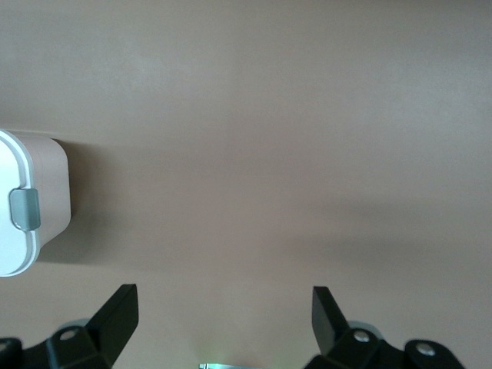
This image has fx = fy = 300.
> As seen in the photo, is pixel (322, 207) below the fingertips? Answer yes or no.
No.
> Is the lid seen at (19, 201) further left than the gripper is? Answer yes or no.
yes
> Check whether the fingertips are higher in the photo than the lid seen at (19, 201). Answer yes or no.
No.
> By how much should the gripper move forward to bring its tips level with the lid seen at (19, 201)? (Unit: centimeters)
That'd be 27.9 cm.
